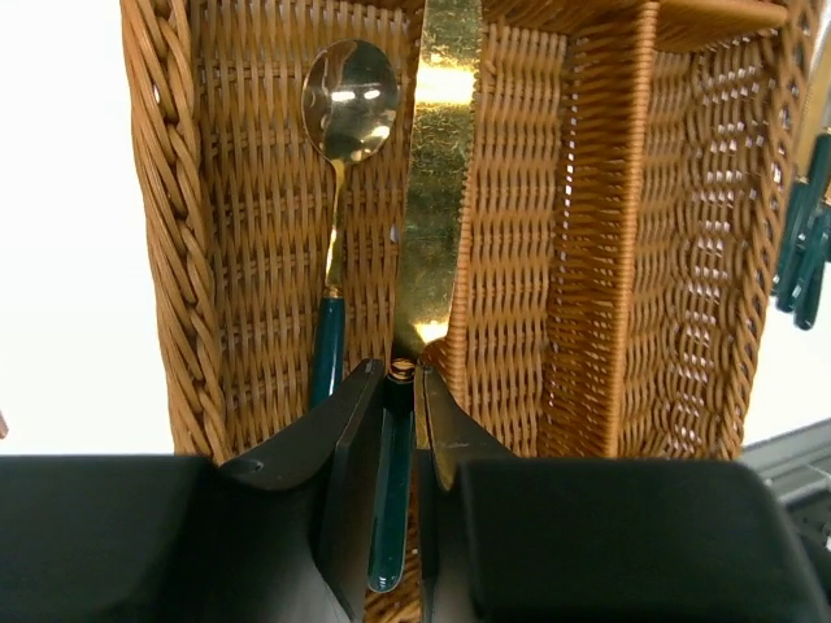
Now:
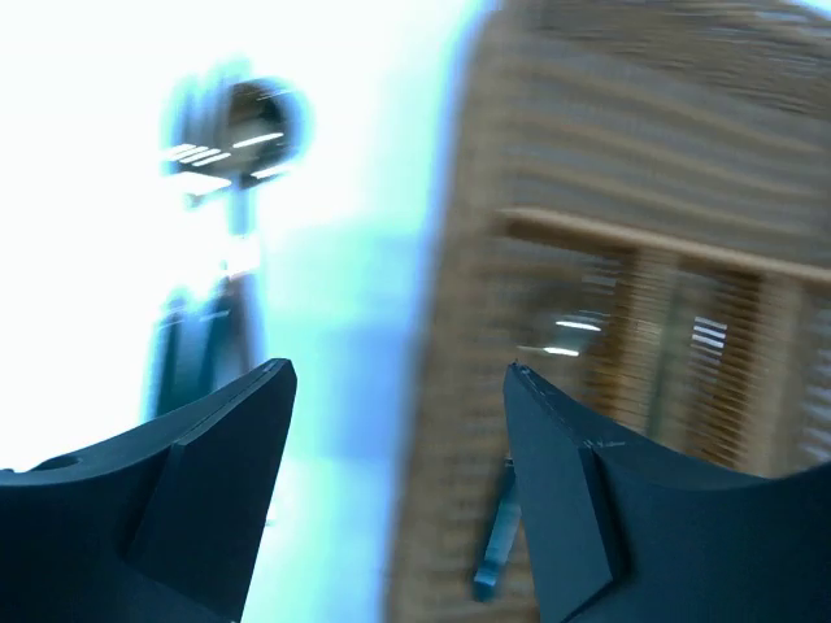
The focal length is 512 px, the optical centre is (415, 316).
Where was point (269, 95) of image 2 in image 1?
out of view
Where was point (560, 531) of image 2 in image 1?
on the gripper
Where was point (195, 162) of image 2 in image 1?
out of view
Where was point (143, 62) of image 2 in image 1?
out of view
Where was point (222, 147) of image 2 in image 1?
out of view
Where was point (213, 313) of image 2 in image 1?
out of view
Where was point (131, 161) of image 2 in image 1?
out of view
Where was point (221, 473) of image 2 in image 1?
on the gripper
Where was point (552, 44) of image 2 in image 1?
out of view
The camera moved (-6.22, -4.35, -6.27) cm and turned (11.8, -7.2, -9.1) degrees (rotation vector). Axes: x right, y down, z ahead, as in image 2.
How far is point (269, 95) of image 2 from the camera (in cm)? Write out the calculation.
In image 1: out of view, so can't triangulate
Depth by eye: about 24.4 cm
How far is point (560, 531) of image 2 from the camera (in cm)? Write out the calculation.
In image 1: it moves with the camera, so can't triangulate
Depth by eye: about 9.2 cm
